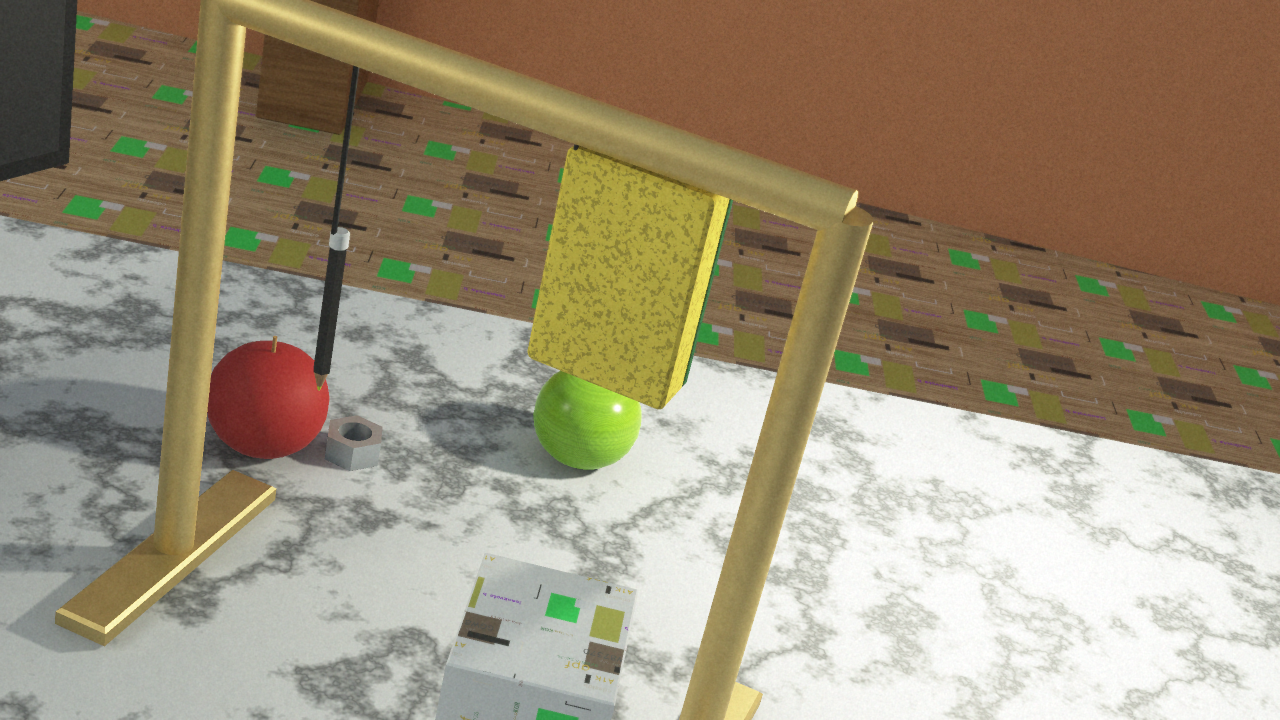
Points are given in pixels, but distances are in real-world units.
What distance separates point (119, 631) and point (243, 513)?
0.115 meters

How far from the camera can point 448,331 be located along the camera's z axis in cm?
124.7

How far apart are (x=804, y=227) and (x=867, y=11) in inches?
16.91

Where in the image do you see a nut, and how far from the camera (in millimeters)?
(353,443), 1073 millimeters

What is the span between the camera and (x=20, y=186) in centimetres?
293.9

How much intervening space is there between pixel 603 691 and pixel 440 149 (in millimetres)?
2818

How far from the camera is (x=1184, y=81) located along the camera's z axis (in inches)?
134.05

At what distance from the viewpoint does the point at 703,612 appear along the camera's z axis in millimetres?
1028

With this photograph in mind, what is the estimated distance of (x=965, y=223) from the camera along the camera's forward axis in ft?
11.806

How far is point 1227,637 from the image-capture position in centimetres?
111.7

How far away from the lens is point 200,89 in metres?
0.826

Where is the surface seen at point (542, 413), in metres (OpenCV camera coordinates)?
(-0.060, 0.033, 1.107)

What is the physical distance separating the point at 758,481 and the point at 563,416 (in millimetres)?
312

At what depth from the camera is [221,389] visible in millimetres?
1036

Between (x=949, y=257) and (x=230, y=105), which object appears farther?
(x=949, y=257)

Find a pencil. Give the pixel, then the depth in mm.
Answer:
[330,304], 860 mm

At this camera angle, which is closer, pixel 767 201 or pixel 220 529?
pixel 767 201

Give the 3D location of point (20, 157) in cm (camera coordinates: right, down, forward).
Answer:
(-38.1, -12.5, 109.8)

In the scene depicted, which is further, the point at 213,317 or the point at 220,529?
the point at 220,529
